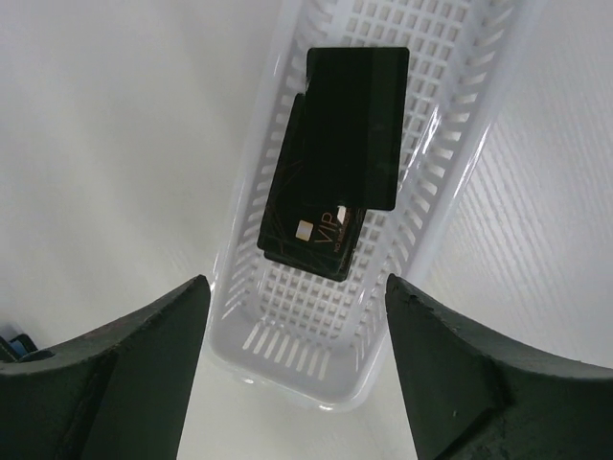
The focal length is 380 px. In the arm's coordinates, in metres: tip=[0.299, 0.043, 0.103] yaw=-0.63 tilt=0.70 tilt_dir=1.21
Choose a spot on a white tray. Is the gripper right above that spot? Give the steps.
White tray: at (301, 331)
Going straight down, the gripper lands at: (327, 240)
Gap right in the picture ≈ -0.019 m
Gap up in the picture ≈ -0.069 m
Picture right, in the arm's axes = (cos(yaw), sin(yaw)) = (cos(-0.63), sin(-0.63)) = (0.808, -0.589)
Picture up, in the arm's axes = (-sin(yaw), cos(yaw)) = (0.589, 0.808)
Move = gap right × picture right + gap up × picture up = -0.019 × (0.808, -0.589) + (-0.069) × (0.589, 0.808) = (-0.056, -0.045) m
Goal = tip + move = (0.299, 0.043) + (-0.056, -0.045) = (0.243, -0.002) m
Length of the move = √((-0.056)² + (-0.045)²) = 0.072 m
Lined up (within 0.02 m)? 0.072 ≥ 0.02, so no
